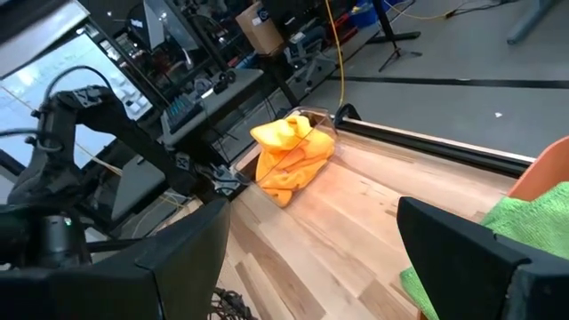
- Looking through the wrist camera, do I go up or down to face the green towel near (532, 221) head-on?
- down
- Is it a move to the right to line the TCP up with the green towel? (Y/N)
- Y
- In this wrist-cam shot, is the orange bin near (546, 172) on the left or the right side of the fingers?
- right
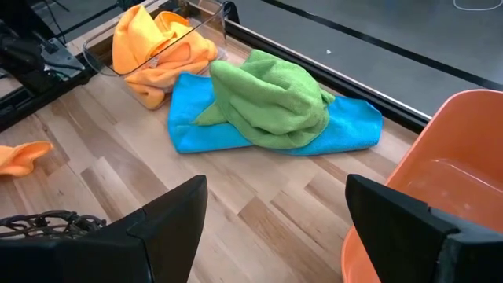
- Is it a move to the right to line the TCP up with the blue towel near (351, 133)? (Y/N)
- Y
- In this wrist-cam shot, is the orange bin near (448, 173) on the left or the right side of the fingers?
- right
